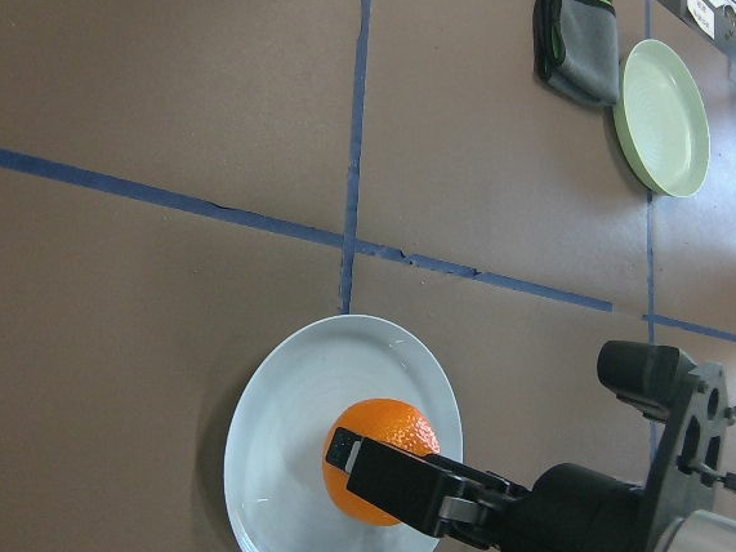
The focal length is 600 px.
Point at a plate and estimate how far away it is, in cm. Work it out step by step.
Position in the image: (661, 125)
Edge pixels: (640, 41), (679, 196)
Span in the image = √((679 - 640)² + (196 - 41)²) = 160 px
Real span ≈ 18.6 cm
Depth = focal length · real span / span in the image = 600 · 18.6 / 160 = 69.8 cm
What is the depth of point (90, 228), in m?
0.336
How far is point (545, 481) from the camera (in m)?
0.277
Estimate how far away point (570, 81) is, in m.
0.599
